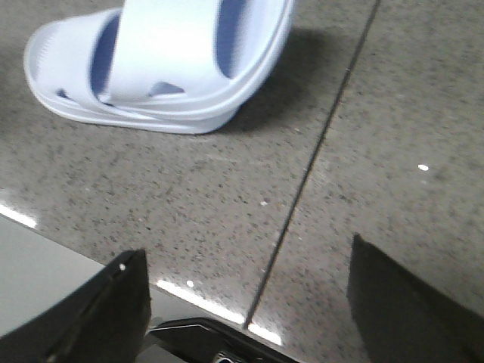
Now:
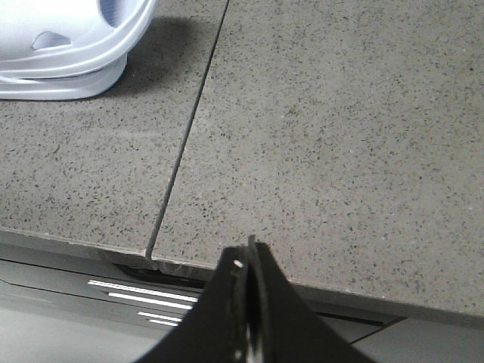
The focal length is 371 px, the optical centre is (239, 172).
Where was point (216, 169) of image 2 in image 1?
[328, 241]
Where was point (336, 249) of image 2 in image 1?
out of view
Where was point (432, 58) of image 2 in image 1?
out of view
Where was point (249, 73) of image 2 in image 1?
[388, 114]
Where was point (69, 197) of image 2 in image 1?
[176, 247]
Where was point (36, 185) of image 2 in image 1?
[148, 228]
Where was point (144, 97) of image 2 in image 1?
[259, 137]
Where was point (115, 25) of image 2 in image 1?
[231, 76]
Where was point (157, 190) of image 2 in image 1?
[261, 255]
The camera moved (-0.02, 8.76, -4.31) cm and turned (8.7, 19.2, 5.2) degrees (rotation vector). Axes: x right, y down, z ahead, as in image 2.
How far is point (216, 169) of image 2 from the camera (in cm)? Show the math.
Same point in image 1: (328, 241)
Lens distortion: small
Corrected for the turn = (328, 241) rotated by (-8.7, -19.2, -5.2) degrees = (211, 296)
Disparity in y = 296 − 169 = 127 px
Pixels from centre = 296 − 172 = 124 px
Depth = (focal length × move down − pixels from centre × move ahead) ÷ disparity = (371 × 8.76 − 124 × (-4.31)) ÷ 127 = (3249.96 − (-534.44)) ÷ 127 = 3784.4 ÷ 127 = 29.8 cm
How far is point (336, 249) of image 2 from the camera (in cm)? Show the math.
Same point in image 1: out of view, so can't triangulate
Depth ≈ 25.9 cm
